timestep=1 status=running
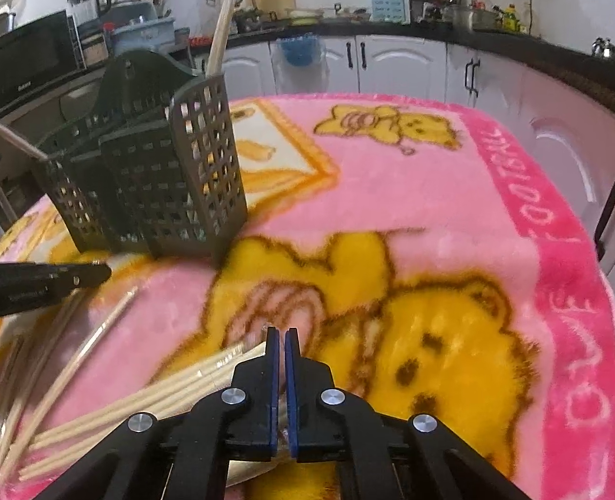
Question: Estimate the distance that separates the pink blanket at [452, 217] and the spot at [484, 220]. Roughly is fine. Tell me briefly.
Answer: Around 3 centimetres.

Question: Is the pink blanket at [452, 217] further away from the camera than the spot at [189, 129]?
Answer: yes

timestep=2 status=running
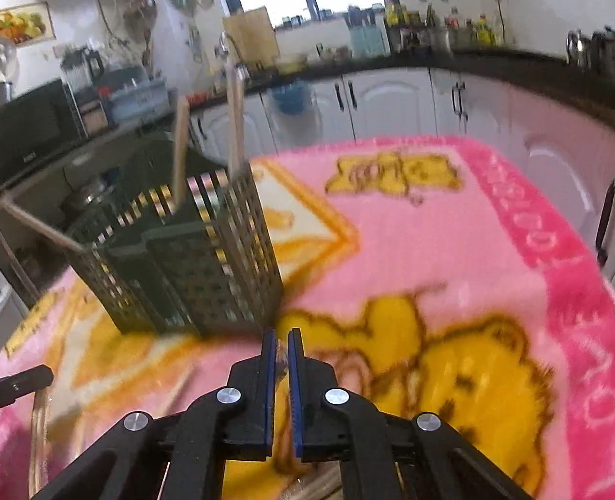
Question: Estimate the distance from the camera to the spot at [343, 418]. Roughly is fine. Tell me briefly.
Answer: 7 centimetres or so.

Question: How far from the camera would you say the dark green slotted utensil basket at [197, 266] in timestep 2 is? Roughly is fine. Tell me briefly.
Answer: The depth is 19 centimetres.

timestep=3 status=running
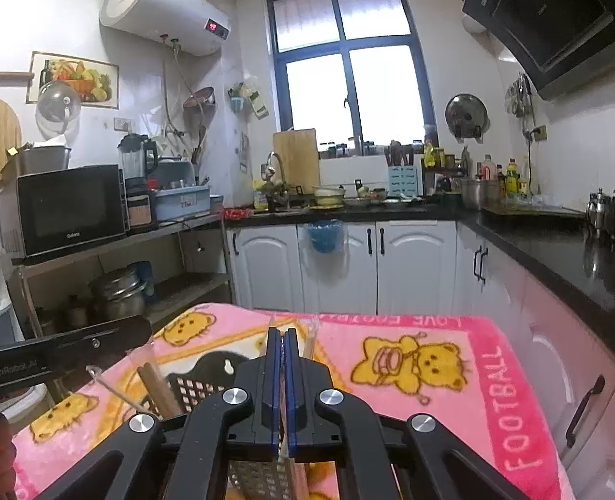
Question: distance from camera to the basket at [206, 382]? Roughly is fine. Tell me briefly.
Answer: It's about 29 centimetres away.

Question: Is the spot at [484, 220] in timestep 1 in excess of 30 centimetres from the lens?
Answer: no

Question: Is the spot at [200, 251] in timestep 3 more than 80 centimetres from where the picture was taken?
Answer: yes

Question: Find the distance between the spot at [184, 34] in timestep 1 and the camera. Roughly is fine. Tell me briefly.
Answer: 121 centimetres, roughly.

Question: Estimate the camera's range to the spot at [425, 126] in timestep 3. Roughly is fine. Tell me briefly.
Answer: Its depth is about 177 centimetres.

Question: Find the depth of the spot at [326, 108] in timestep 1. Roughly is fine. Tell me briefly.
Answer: It's 48 centimetres away.

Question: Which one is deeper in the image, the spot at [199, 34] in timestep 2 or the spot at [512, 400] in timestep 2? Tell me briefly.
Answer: The spot at [199, 34] in timestep 2, by depth.

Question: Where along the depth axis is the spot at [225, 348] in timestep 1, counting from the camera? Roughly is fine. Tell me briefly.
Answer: The spot at [225, 348] in timestep 1 sits about 15 centimetres away.

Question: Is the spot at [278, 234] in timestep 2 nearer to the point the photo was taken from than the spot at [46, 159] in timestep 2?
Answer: yes

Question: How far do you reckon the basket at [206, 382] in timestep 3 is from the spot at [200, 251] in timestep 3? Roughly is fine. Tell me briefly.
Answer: Close to 154 centimetres.

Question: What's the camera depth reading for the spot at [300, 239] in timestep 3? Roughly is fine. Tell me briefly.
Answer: It's roughly 155 centimetres from the lens.

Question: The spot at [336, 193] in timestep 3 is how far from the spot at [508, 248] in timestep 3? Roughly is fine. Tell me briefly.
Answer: I get 129 centimetres.

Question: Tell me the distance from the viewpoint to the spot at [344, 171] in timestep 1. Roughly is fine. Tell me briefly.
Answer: Its depth is about 29 centimetres.

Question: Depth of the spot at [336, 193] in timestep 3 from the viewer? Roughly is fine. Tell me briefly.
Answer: The spot at [336, 193] in timestep 3 sits about 182 centimetres away.

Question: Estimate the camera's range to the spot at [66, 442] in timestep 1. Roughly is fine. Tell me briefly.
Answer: Around 10 centimetres.

